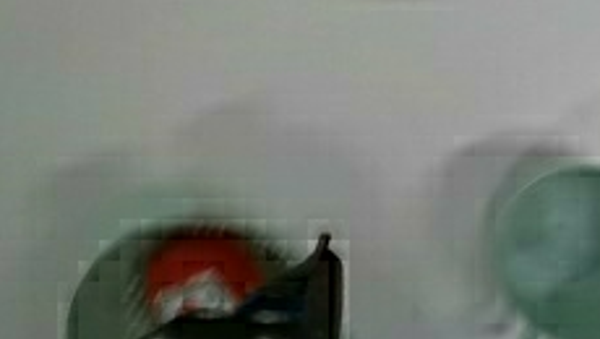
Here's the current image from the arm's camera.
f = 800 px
the surface at (588, 337) distance from lens	0.535 m.
the surface at (40, 155) z distance from camera	0.564 m.
Distance (the surface at (478, 196), the surface at (588, 337))	0.119 m.
the surface at (371, 113) depth from viewpoint	0.549 m.
the surface at (478, 196) depth value	0.547 m.
